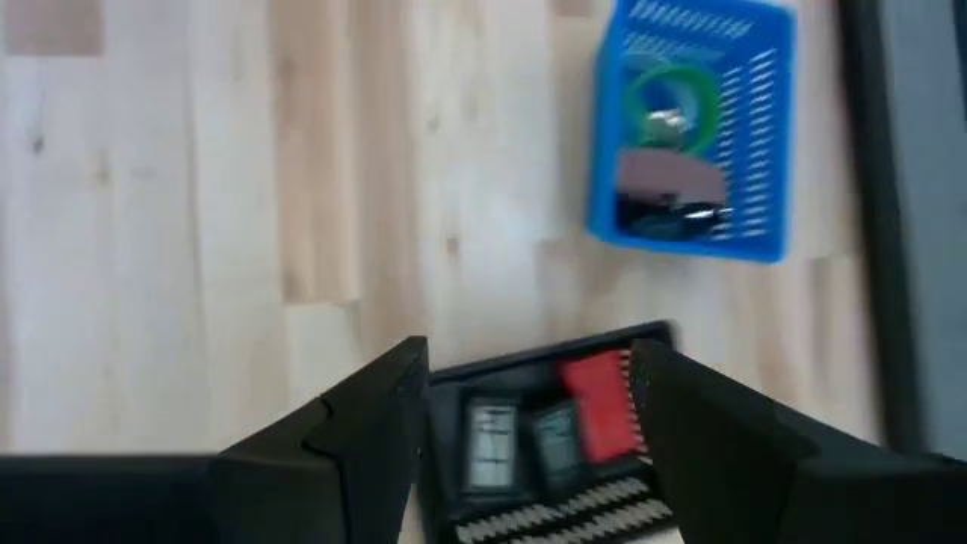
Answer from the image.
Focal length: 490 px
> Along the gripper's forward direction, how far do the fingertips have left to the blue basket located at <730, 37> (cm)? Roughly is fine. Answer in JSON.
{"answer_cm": 24}
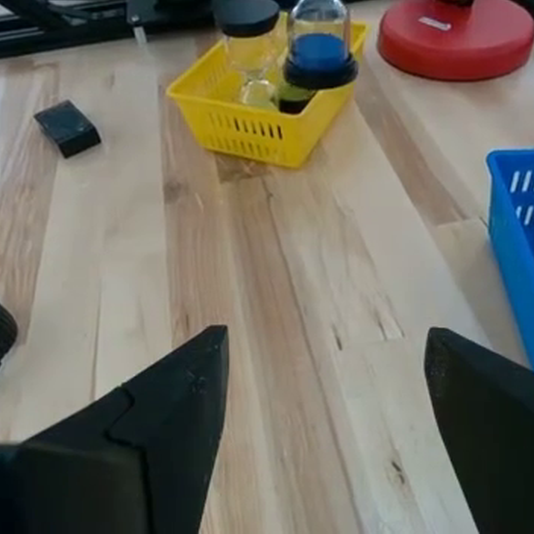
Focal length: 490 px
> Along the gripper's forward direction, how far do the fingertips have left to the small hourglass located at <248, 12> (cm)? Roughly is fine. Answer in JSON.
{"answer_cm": 29}
